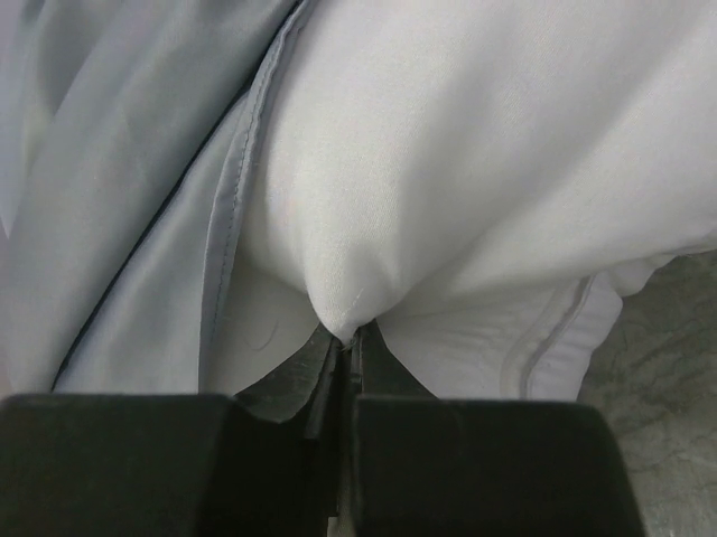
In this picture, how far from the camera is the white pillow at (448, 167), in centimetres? It's about 10.7 cm away.
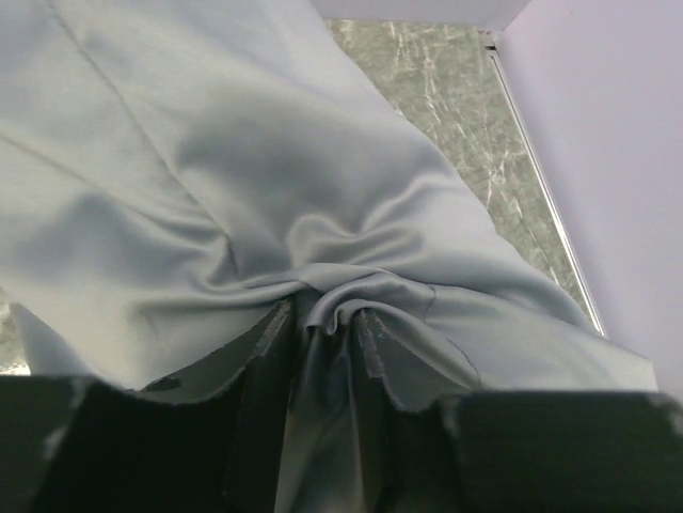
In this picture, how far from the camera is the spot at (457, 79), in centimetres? It's about 60.5 cm away.
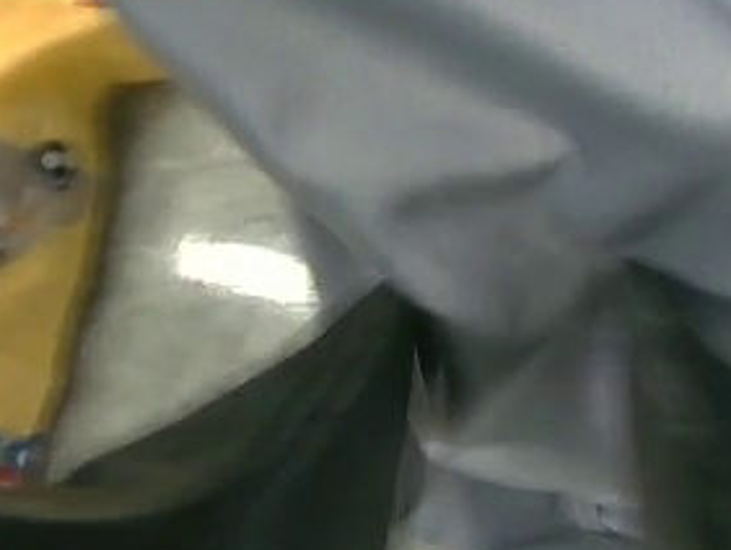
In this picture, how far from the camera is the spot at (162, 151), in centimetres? It's about 48.6 cm away.
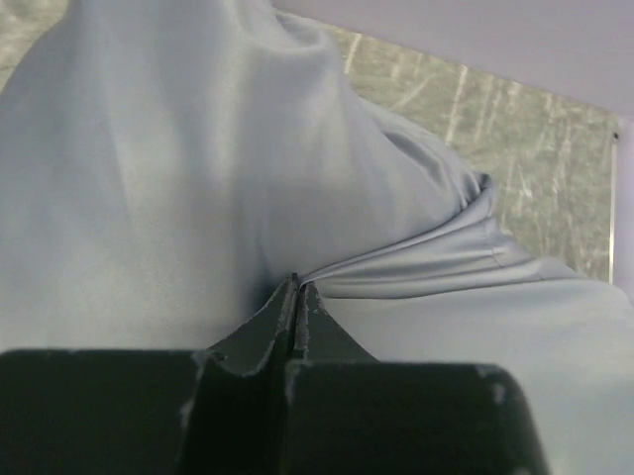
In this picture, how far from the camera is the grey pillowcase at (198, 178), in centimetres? It's about 20.9 cm away.
